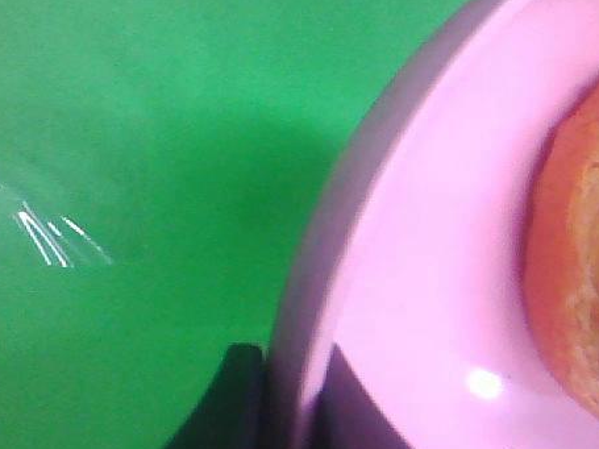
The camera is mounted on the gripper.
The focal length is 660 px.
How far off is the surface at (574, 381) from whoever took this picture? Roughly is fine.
144 millimeters

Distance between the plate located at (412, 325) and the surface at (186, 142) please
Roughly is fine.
162 millimeters

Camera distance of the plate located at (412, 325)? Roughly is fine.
132 millimeters

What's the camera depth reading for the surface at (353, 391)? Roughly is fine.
97 millimeters

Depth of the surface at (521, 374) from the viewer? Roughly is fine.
153 millimeters

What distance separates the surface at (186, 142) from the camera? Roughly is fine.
268 millimeters

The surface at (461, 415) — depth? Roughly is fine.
144 millimeters

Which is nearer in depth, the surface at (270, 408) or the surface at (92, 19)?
the surface at (270, 408)

